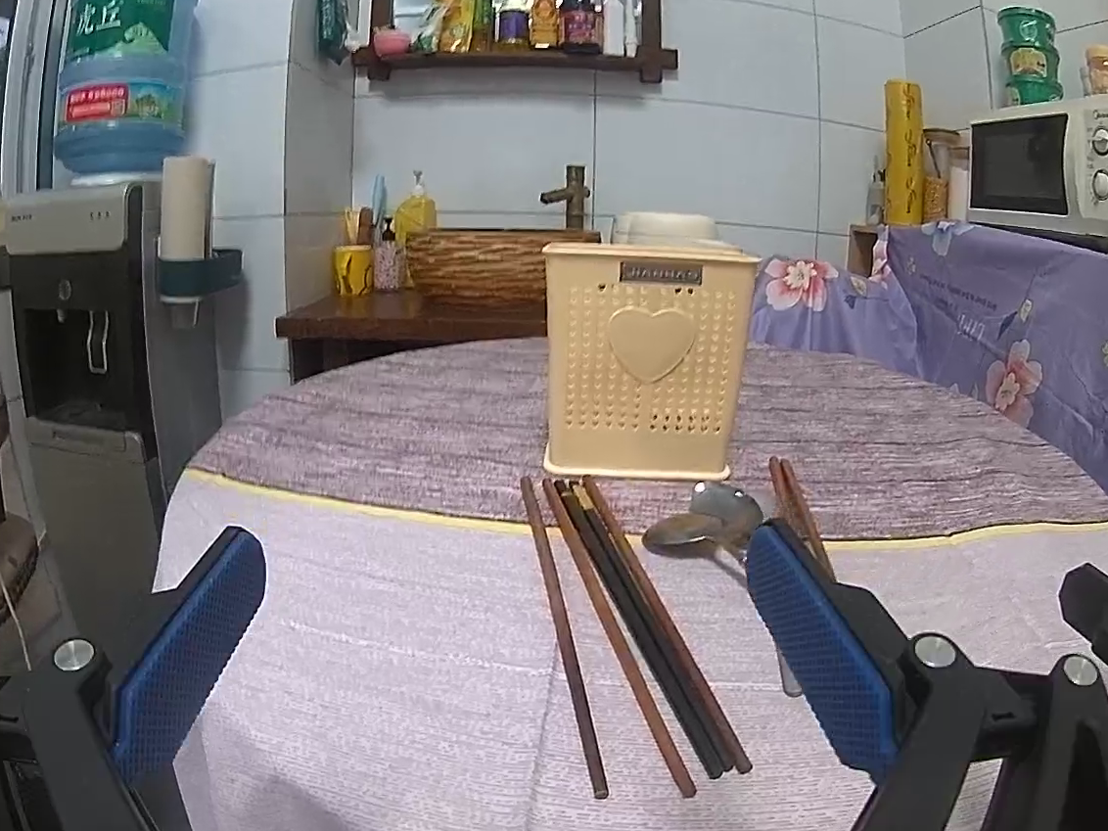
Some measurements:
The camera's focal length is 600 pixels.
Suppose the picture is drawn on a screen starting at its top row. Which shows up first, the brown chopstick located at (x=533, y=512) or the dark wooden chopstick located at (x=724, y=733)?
the brown chopstick
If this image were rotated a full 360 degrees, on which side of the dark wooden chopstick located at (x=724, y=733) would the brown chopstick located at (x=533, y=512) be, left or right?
left
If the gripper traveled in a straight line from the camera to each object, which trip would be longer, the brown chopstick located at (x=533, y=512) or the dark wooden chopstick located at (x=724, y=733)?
the brown chopstick
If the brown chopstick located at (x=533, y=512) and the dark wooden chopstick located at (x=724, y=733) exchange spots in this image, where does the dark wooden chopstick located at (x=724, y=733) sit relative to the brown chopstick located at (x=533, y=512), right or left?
left
